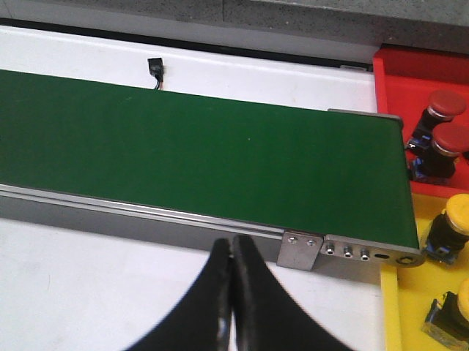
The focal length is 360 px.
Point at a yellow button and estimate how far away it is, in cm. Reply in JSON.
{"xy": [458, 202], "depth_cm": 31.0}
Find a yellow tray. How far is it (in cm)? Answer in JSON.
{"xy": [409, 289], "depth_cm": 33.6}
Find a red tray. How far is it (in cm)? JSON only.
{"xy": [407, 73], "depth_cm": 51.7}
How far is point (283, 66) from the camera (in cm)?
54.1
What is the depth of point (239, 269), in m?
0.09
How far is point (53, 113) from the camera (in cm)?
38.0
